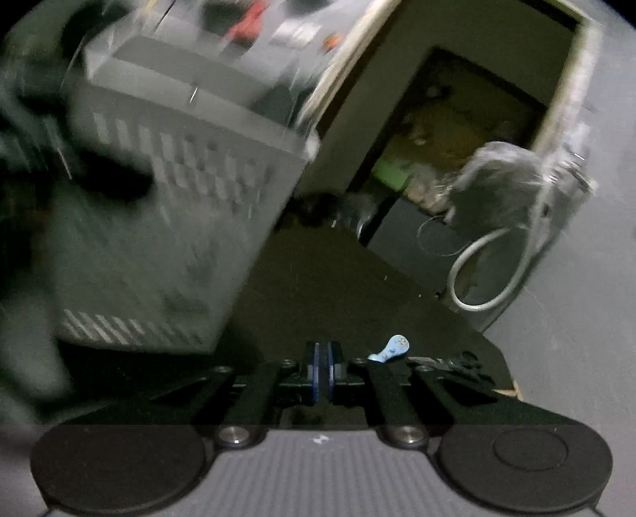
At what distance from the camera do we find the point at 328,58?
879 mm

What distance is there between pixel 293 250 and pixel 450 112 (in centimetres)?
202.5

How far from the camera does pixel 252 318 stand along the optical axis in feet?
0.769

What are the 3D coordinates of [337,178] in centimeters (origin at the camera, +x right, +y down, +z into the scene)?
(13.9, -59.5, 215.4)

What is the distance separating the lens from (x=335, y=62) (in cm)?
87.6

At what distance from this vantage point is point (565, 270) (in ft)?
1.550

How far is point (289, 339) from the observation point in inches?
9.24

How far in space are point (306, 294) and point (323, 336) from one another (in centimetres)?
6.7

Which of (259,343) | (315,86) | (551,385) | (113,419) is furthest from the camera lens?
(315,86)

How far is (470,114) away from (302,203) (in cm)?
138.7

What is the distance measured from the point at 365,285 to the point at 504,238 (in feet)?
1.603

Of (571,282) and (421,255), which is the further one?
(421,255)

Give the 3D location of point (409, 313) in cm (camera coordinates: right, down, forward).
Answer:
(14.1, 8.3, 43.8)

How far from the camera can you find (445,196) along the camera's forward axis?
6.391 ft

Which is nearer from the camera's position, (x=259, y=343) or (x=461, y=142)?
(x=259, y=343)

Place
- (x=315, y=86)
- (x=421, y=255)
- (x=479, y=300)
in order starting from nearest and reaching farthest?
(x=479, y=300), (x=315, y=86), (x=421, y=255)

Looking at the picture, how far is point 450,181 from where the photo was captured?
1919 mm

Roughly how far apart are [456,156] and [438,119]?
300 mm

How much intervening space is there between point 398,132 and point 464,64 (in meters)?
0.796

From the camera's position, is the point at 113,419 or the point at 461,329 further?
the point at 461,329

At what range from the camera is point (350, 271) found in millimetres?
466

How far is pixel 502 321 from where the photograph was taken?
65.5 cm

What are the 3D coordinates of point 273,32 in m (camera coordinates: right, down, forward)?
(-0.179, -0.911, 0.931)
